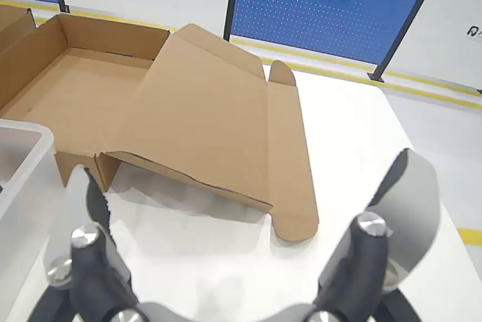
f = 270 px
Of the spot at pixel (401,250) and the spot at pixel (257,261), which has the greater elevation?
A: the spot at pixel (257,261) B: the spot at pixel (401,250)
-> B
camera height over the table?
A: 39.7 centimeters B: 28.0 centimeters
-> B
